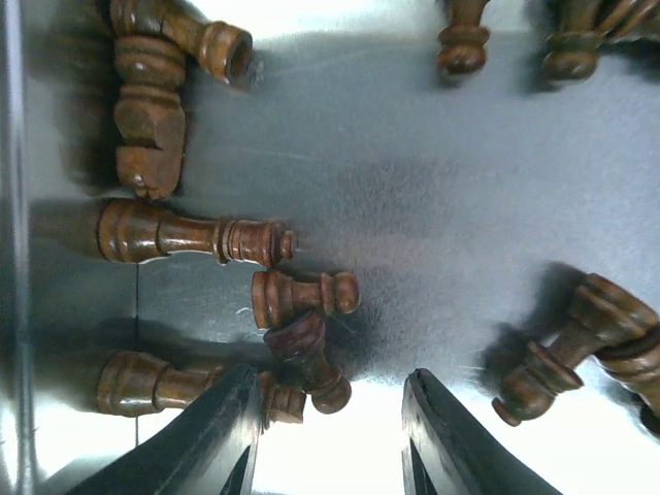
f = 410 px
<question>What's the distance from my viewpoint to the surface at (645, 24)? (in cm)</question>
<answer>Estimated at 8.5 cm.</answer>
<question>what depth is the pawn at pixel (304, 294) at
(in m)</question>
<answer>0.107 m, roughly.</answer>
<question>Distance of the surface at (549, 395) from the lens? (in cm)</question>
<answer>Estimated at 9.9 cm.</answer>
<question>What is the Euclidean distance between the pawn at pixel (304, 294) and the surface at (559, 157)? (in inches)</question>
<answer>Best guess: 2.9 in.</answer>
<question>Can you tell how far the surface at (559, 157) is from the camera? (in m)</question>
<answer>It's 0.103 m away.</answer>
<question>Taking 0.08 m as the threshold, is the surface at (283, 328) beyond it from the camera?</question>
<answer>yep</answer>
